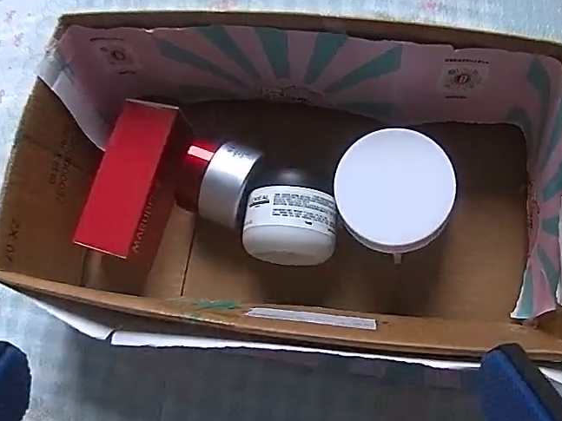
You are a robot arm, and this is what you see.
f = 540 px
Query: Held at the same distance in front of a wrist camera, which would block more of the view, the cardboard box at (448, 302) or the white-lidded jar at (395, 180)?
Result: The cardboard box.
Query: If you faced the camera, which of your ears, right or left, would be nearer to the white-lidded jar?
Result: Left.
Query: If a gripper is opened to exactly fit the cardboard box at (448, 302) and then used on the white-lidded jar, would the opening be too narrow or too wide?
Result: Too wide.
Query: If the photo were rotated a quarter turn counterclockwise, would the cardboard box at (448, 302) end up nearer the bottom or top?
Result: Top.
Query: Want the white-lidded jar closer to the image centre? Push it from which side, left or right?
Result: Right.
